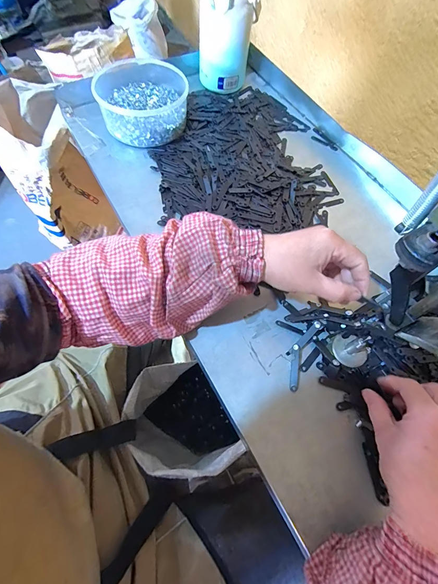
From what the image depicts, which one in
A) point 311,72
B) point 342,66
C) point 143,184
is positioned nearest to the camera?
point 143,184

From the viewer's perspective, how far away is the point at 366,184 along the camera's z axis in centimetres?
47.7

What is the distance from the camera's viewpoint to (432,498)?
22.1 centimetres

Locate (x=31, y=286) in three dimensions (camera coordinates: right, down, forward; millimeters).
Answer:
(-170, -7, 270)

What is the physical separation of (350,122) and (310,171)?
112.9 cm

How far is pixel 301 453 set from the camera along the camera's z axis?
0.311 m

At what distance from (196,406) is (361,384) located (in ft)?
1.685

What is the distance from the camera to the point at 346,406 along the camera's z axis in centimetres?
33.2

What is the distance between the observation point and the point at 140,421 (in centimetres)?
70.2

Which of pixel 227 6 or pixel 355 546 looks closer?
pixel 355 546

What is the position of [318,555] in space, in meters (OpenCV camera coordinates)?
(0.088, 0.229, 0.271)

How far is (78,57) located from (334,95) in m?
1.114

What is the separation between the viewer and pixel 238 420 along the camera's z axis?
1.045 ft

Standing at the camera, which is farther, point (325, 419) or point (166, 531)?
point (166, 531)

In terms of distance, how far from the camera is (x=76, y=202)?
124.4 centimetres

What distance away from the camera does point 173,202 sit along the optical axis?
0.428 m

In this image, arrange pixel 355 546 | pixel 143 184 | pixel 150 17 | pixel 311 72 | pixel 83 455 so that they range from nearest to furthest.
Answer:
pixel 355 546, pixel 83 455, pixel 143 184, pixel 311 72, pixel 150 17

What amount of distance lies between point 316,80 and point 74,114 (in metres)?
1.354

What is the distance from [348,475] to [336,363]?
0.108 metres

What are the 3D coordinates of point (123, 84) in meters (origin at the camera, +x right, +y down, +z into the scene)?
(-0.173, -0.380, 0.516)

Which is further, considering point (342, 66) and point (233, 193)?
point (342, 66)

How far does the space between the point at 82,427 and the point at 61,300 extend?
250mm

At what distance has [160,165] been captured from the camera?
0.471 m
